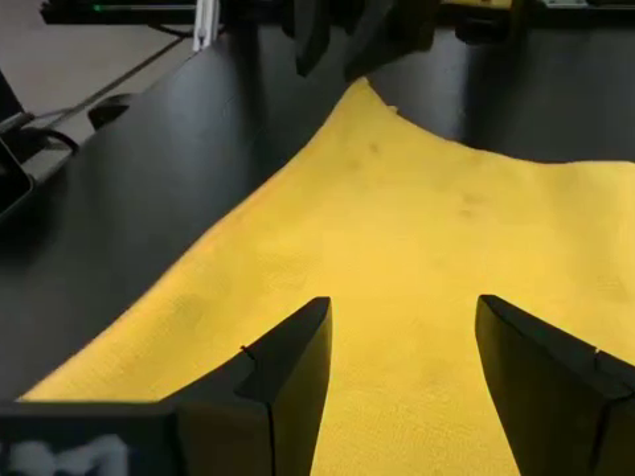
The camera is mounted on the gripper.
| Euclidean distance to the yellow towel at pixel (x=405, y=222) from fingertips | 133 mm. |
